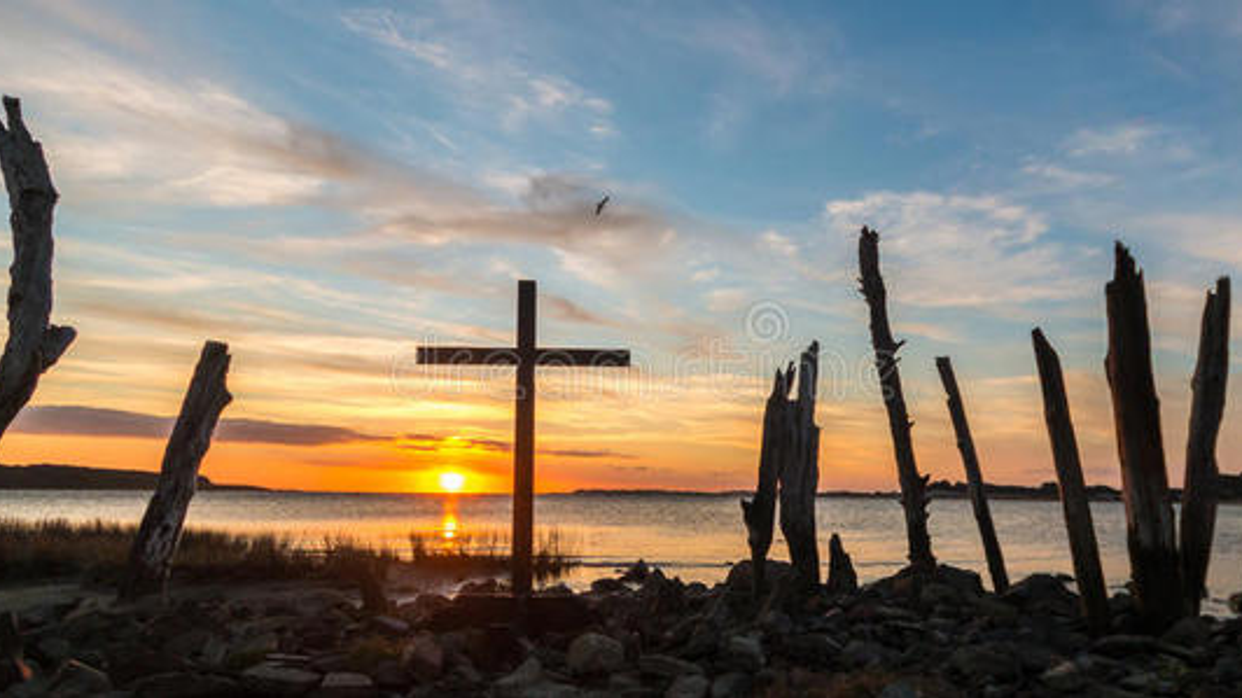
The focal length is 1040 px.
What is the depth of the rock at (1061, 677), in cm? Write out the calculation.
Opposite edges: (1040, 676), (1087, 676)
Actual size ~ 40.6 cm
Size in the image = 1087 - 1040 = 47 px
Depth = focal length * actual size / size in the image = 1040 * 40.6 / 47 = 898.4 cm
